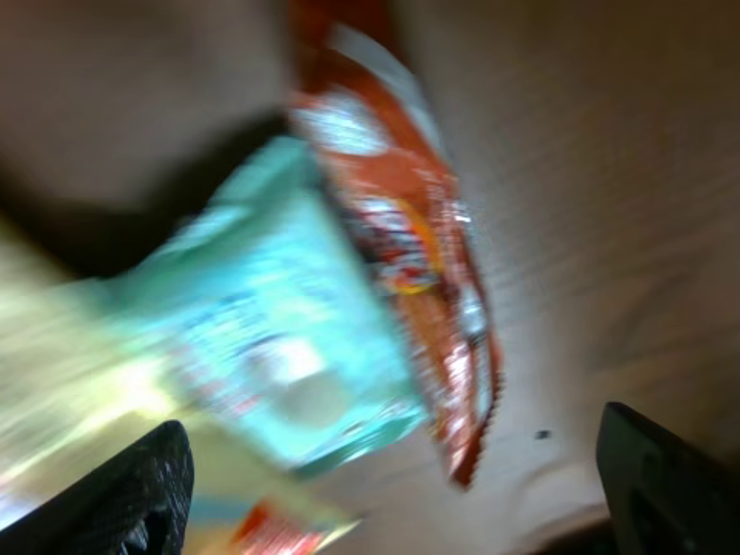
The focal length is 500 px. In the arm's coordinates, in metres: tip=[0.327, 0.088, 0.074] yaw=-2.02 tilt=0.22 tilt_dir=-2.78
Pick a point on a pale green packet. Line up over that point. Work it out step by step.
Pale green packet: pixel (252, 295)
Going straight down, the gripper lands at: (348, 273)
Error right in the image ≈ -0.027 m
Error up in the image ≈ 0.001 m
Image right, in the arm's axes = (cos(yaw), sin(yaw)) = (cos(-2.02), sin(-2.02)) = (-0.434, -0.901)
Image up, in the arm's axes = (-sin(yaw), cos(yaw)) = (0.901, -0.434)
Move = error right × image right + error up × image up = -0.027 × (-0.434, -0.901) + 0.001 × (0.901, -0.434) = (0.013, 0.024) m
New position = tip + move = (0.327, 0.088) + (0.013, 0.024) = (0.340, 0.112) m
Length of the move = √(0.013² + 0.024²) = 0.027 m
Lined up already (within 0.02 m)? 0.027 ≥ 0.02, so no
